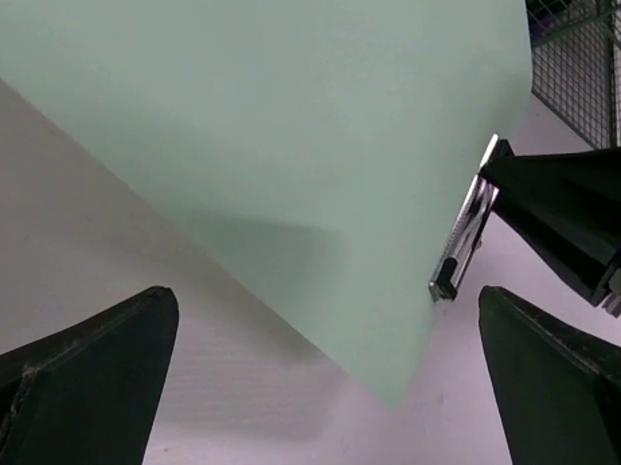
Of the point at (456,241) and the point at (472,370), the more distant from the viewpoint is the point at (472,370).
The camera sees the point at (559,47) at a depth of 21.6 in.
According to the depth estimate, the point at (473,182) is 10.7 in from the camera.
